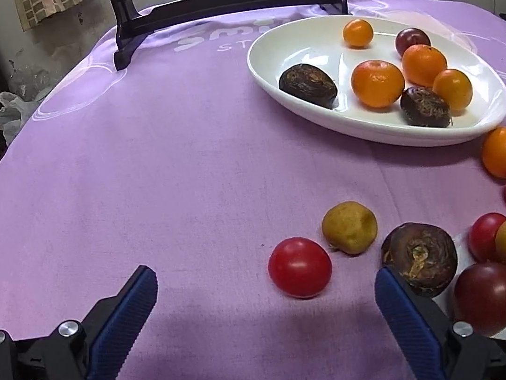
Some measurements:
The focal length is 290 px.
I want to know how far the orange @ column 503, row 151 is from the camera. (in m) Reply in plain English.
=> From where the picture was taken, the orange @ column 503, row 151 is about 0.147 m away.
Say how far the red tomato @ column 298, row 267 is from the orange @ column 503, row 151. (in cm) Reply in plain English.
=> The 3D distance between the red tomato @ column 298, row 267 and the orange @ column 503, row 151 comes to 16.4 cm.
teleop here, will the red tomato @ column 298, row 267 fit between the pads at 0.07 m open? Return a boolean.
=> true
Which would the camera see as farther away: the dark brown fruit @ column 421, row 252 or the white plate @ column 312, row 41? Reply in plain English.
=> Comparing how far the dark brown fruit @ column 421, row 252 and the white plate @ column 312, row 41 are from the camera, the farther is the white plate.
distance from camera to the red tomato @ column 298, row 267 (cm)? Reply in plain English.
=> The red tomato @ column 298, row 267 lies at roughly 12.6 cm from the camera.
